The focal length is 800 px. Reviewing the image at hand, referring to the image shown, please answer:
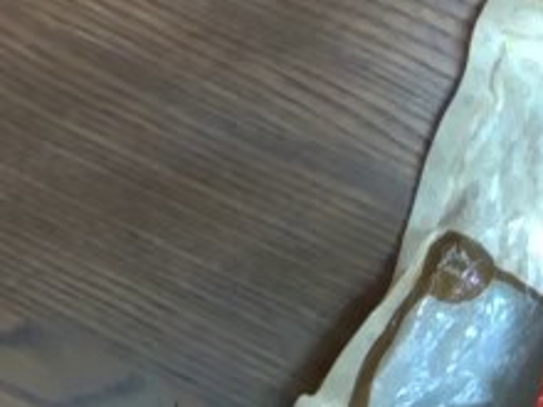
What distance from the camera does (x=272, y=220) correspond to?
0.854 ft

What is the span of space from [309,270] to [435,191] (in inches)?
1.87

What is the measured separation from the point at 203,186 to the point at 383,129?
2.39 inches

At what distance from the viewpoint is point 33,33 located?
26.4 cm

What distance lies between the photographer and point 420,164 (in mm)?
252

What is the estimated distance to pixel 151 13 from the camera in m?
0.259

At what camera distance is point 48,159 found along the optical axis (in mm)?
268

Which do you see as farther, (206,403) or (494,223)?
(206,403)

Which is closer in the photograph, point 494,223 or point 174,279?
point 494,223

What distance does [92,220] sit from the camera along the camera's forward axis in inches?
10.55

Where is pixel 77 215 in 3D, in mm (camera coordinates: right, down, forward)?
(-63, 3, 268)

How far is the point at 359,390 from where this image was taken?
24.6 cm

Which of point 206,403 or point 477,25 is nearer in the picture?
point 477,25

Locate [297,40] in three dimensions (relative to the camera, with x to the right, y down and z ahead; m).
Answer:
(0.008, -0.052, 0.254)

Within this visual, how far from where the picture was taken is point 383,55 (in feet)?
0.822

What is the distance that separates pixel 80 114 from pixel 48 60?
0.021 meters

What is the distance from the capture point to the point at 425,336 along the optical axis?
0.791 feet

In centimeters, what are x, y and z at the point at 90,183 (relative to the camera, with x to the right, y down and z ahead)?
(-5.9, -0.7, 26.7)

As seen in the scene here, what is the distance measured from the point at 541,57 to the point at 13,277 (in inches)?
7.20

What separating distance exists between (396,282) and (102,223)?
97 millimetres

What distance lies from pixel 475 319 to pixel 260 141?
3.38 inches
